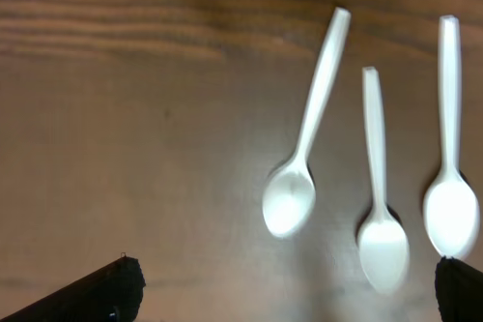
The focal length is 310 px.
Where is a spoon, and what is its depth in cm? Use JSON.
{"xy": [288, 200], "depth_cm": 24.0}
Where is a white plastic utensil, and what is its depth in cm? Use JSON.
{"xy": [383, 240], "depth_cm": 24.5}
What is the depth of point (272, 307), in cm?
27.6
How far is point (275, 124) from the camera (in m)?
0.22
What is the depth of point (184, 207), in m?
0.25
